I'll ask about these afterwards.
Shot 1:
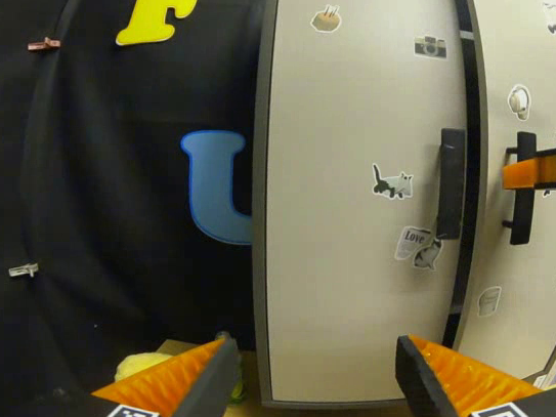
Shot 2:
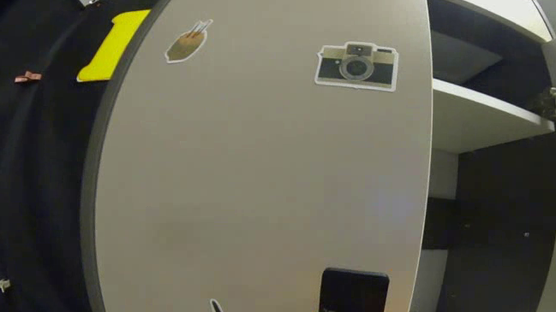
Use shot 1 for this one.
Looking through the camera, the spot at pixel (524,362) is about 14.4 in away.
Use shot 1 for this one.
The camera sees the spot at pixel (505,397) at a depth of 2.9 in.
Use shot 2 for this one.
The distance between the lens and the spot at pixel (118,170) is 7.9 in.
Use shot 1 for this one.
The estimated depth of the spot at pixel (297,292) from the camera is 16.5 in.
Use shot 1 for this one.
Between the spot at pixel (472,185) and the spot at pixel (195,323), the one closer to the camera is the spot at pixel (472,185).
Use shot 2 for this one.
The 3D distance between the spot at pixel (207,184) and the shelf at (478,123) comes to 13.6 in.
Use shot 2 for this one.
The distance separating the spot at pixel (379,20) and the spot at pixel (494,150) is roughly 14.0 in.
